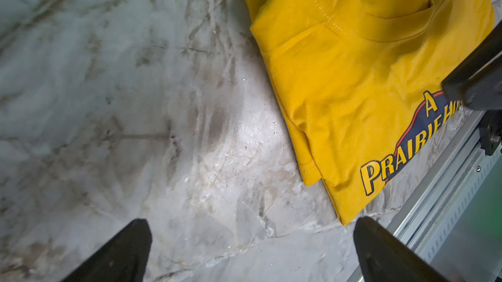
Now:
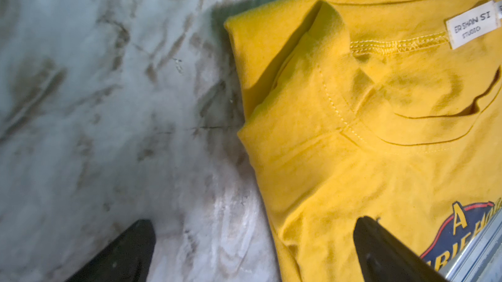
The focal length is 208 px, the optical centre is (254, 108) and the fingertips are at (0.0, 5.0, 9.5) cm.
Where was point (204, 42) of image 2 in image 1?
out of view
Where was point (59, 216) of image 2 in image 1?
[69, 100]
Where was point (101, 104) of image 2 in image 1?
[110, 12]
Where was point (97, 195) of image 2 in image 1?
[101, 89]
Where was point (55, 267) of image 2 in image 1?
[61, 145]
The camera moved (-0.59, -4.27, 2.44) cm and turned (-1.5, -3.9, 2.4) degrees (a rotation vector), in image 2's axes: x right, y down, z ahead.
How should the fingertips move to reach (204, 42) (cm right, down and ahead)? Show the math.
Same point in image 1: out of view, so can't triangulate
Depth ≈ 9.2 cm
Right of the camera ≈ -2.2 cm
Down from the camera ≈ -2.7 cm
Offset = (right, down, depth) − fingertips = (-2.2, -2.7, 9.2) − (0.0, 5.0, 9.5) = (-2.2, -7.7, -0.3) cm
Between the fingers? no
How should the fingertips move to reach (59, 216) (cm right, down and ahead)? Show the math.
Same point in image 1: (69, 100)
Lens distortion: small
Without the rotation = (69, 100) rotated by (1.5, 3.9, -2.4) degrees = (93, 102)
Parallax in y = 102 − 216 = -114 px
Pixels from centre = 102 − 108 = -6 px
Depth = (focal length × move down − pixels from centre × move ahead) ÷ parallax = (208 × (-4.27) − (-6) × 2.44) ÷ (-114) = (-888.16 − (-14.64)) ÷ (-114) = -873.52 ÷ (-114) = 7.7 cm
Right of the camera ≈ -7.2 cm
Down from the camera ≈ 3.7 cm
Offset = (right, down, depth) − fingertips = (-7.2, 3.7, 7.7) − (0.0, 5.0, 9.5) = (-7.2, -1.3, -1.8) cm
Between the fingers? no
